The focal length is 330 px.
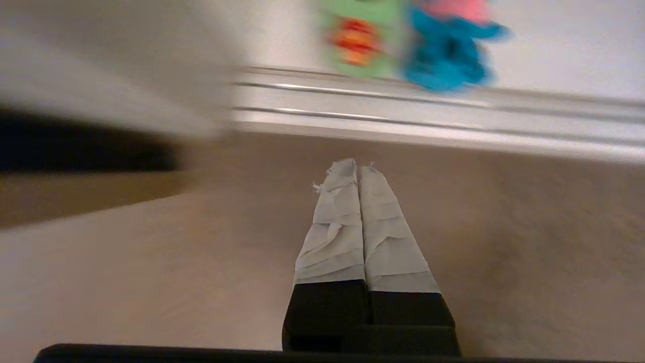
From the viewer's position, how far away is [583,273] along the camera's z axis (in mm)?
691

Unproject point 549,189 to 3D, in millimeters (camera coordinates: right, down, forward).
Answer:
(477, 10, 678)

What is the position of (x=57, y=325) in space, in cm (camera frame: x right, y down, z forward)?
(-53.4, 28.4, 64.8)

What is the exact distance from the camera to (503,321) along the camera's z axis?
684 mm

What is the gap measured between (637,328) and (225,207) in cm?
91.9

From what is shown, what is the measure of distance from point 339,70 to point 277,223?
1.031ft

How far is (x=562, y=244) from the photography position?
685 millimetres

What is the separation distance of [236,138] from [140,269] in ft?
1.068

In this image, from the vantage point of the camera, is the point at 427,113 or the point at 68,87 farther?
the point at 427,113

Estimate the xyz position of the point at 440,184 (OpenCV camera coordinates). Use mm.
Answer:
(241, -2, 664)

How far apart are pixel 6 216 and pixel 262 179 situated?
413 mm

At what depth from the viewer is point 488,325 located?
683mm

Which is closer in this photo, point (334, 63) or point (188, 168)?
point (334, 63)

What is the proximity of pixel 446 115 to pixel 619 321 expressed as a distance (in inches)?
23.86

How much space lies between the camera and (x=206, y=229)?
0.647 m

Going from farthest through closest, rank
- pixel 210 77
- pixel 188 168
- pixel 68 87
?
1. pixel 188 168
2. pixel 210 77
3. pixel 68 87

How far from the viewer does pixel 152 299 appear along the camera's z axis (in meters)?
0.652

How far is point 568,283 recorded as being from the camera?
689mm

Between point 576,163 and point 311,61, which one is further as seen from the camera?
point 576,163

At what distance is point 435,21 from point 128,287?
738 mm

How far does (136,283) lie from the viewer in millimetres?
648

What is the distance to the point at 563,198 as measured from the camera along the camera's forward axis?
681 millimetres

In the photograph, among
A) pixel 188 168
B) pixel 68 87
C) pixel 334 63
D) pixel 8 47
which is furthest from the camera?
pixel 188 168
